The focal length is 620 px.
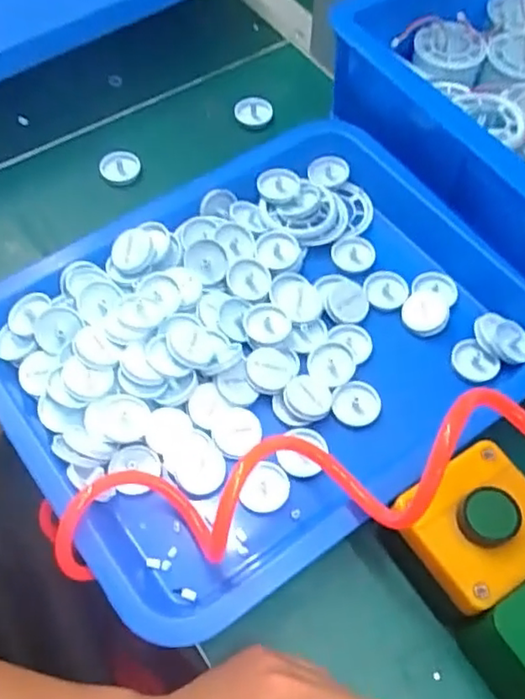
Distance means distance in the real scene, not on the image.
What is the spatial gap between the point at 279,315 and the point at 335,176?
140mm

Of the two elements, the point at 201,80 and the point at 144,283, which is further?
the point at 201,80

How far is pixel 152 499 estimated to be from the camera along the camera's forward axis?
37.0 centimetres

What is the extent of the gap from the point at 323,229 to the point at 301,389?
0.438ft

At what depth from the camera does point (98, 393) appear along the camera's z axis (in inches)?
15.02

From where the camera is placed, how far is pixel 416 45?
50.8 centimetres

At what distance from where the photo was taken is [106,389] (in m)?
0.383

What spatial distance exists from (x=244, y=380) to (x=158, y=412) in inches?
2.25

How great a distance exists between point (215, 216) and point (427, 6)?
0.782 feet

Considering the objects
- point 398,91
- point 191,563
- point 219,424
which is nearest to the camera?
point 191,563

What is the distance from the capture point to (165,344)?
0.395 metres

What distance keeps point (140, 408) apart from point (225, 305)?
93mm

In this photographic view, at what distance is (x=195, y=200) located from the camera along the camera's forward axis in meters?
0.461

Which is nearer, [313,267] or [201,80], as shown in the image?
[313,267]

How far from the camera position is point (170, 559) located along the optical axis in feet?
1.139

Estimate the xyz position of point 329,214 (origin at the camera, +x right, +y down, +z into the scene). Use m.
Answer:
(0.049, -0.098, 0.472)

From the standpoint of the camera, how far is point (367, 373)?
410 millimetres

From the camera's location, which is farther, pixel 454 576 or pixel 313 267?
pixel 313 267

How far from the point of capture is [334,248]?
1.530 feet

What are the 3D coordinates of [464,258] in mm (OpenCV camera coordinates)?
(152, -67, 479)

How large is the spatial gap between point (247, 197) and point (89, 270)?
0.130m

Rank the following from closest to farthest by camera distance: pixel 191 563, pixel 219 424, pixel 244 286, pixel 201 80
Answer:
pixel 191 563, pixel 219 424, pixel 244 286, pixel 201 80

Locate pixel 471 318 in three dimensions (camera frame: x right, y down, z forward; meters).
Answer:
(0.143, -0.020, 0.434)
